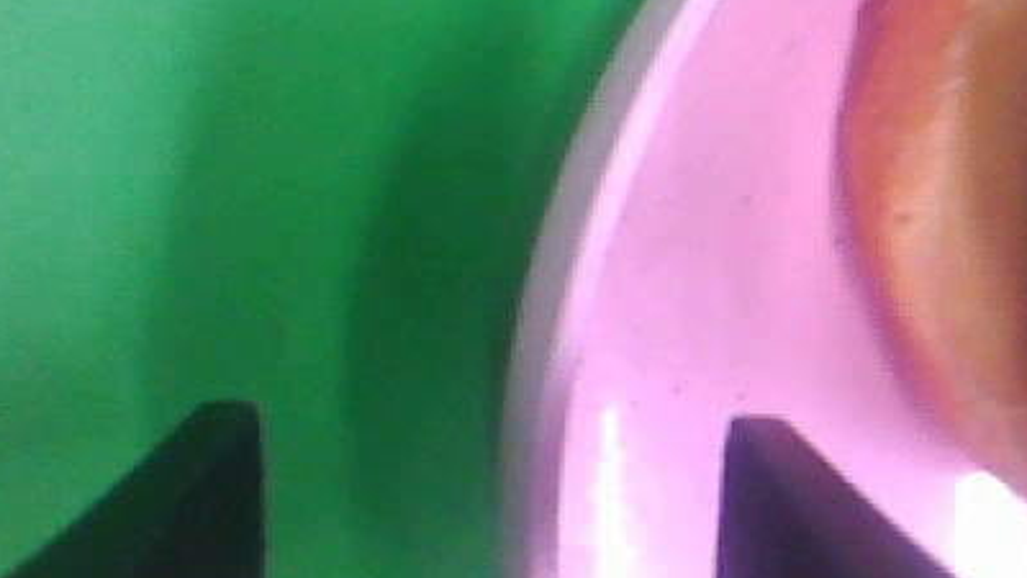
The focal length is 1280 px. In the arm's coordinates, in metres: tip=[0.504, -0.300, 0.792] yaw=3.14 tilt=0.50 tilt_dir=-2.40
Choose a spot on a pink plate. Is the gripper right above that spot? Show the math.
Pink plate: pixel (671, 345)
Where the gripper would land: (421, 443)
Offset right in the picture ≈ 0.027 m
Offset up in the picture ≈ 0.010 m
Picture right, in the arm's axes = (cos(yaw), sin(yaw)) = (cos(3.14), sin(3.14)) = (-1.000, 0.002)
Picture up, in the arm's axes = (-sin(yaw), cos(yaw)) = (-0.002, -1.000)
Move = offset right · picture right + offset up · picture up = 0.027 · (-1.000, 0.002) + 0.010 · (-0.002, -1.000) = (-0.027, -0.010) m
New position = tip + move = (0.504, -0.300) + (-0.027, -0.010) = (0.477, -0.310) m
Distance to move = √((-0.027)² + (-0.010)²) = 0.029 m
Lined up (within 0.02 m)? 0.029 ≥ 0.02, so no
